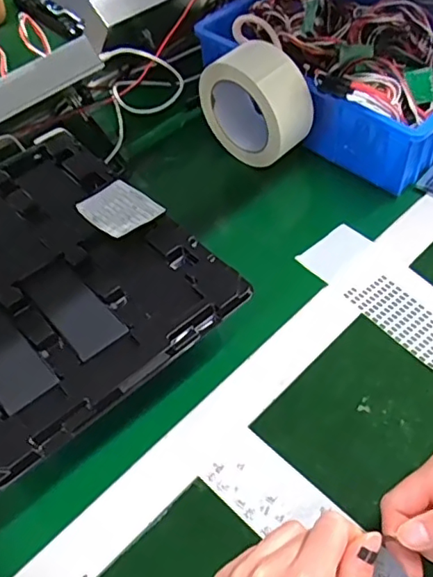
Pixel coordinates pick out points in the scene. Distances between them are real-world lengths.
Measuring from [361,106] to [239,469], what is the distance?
1.097 feet

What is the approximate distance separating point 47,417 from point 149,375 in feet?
0.229

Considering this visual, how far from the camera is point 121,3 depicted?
593 mm

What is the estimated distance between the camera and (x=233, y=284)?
413 millimetres

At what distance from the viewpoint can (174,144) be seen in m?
0.686

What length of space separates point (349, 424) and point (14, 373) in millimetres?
244

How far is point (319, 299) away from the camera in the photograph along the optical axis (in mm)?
484

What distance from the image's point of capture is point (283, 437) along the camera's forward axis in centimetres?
40.9

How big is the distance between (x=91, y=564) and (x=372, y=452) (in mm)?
210

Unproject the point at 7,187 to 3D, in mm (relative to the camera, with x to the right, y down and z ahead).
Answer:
(-184, -90, 506)

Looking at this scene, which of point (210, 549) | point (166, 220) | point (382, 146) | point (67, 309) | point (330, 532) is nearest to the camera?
point (330, 532)

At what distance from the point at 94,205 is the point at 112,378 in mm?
167

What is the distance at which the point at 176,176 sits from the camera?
70.4 cm

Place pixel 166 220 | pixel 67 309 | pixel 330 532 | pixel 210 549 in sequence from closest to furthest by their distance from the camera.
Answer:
pixel 330 532
pixel 210 549
pixel 67 309
pixel 166 220

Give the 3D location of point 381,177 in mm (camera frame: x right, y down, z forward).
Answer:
(167, -112, 550)

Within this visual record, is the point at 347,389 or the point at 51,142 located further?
the point at 51,142

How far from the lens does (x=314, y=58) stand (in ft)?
1.930

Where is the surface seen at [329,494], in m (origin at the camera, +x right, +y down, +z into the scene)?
(0.080, 0.146, 0.384)

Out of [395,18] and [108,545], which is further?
[395,18]

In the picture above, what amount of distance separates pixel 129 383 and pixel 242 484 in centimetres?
11.0

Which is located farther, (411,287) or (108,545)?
(411,287)

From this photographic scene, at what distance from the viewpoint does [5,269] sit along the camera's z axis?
0.447 metres

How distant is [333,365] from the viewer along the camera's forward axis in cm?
43.7
